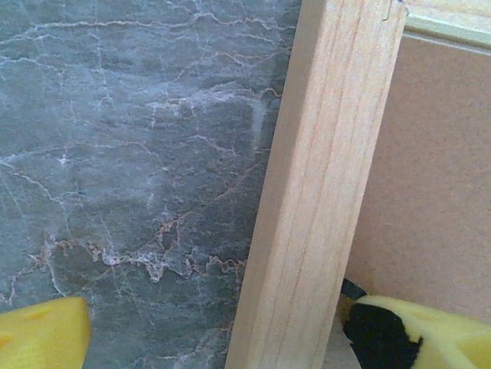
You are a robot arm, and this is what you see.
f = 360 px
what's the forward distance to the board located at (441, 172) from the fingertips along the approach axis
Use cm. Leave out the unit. 2.4
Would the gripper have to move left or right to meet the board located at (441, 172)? right
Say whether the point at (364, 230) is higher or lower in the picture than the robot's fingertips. higher
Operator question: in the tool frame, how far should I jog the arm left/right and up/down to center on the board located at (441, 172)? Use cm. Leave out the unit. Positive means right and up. 6.2, 3.0
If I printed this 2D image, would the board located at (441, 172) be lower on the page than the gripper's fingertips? no
